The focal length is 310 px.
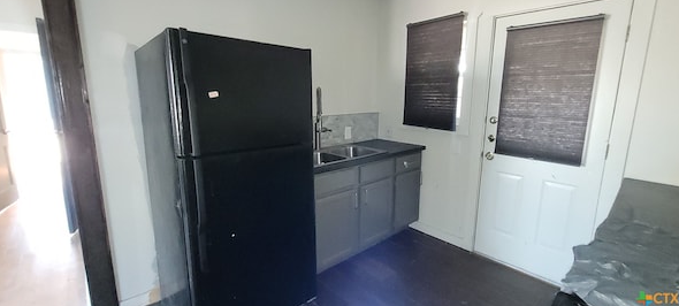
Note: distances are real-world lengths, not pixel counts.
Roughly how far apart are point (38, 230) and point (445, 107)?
4.18 m

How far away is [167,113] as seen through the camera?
1.43 metres

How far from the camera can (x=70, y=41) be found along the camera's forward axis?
5.37ft

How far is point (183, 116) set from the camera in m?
1.37

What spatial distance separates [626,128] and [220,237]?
96.0 inches

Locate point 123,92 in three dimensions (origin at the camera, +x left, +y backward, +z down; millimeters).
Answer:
(1258, -1851, -354)

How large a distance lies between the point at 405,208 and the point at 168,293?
1982 millimetres

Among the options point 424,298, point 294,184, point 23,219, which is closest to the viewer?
point 294,184

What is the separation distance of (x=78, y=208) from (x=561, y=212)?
309 cm

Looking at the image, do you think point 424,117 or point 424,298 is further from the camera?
point 424,117

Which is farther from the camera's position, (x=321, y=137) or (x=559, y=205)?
(x=321, y=137)

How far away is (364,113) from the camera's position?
316 centimetres

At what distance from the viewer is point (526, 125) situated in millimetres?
2235

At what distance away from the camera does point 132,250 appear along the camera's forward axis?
6.60ft

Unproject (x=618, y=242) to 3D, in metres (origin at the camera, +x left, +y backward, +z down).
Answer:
(-0.92, -0.99, 0.29)

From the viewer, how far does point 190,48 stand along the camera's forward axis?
1.34 m

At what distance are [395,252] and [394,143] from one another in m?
1.04

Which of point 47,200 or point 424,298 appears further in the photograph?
point 47,200

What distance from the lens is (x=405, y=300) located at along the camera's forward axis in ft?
6.95

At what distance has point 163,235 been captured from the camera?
184cm

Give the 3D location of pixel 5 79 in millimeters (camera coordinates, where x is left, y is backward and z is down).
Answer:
(4292, -4118, -941)

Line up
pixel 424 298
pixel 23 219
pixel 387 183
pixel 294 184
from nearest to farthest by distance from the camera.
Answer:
pixel 294 184 < pixel 424 298 < pixel 387 183 < pixel 23 219

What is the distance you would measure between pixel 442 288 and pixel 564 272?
902 millimetres
